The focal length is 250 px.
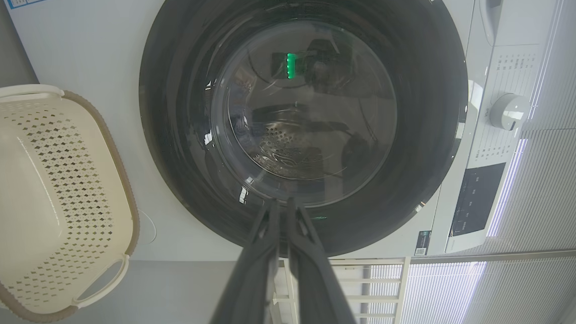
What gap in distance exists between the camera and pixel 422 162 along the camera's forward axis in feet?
1.248

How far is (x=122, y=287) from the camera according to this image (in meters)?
0.577

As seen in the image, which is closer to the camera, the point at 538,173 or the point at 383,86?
the point at 383,86

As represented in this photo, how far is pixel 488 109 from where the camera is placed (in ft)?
1.355

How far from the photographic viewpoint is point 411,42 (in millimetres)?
332

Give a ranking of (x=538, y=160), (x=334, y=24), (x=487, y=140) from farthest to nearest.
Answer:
(x=538, y=160), (x=487, y=140), (x=334, y=24)

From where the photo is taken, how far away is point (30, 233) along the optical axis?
15.37 inches

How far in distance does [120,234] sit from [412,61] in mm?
566

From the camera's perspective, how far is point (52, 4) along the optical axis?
1.178 ft

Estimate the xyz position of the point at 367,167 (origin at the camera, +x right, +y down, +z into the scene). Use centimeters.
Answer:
(13.6, 0.9, 41.6)

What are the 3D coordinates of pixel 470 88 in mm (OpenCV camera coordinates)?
(299, -121, 396)

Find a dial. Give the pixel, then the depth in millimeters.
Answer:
(509, 111), 402 millimeters

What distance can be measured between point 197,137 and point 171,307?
0.670 meters

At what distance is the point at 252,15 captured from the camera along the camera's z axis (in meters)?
0.342

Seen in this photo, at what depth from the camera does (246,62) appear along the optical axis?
37.9 centimetres

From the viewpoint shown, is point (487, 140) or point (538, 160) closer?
point (487, 140)

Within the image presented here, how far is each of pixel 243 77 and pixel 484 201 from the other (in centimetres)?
52.7

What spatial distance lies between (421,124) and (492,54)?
16.9cm
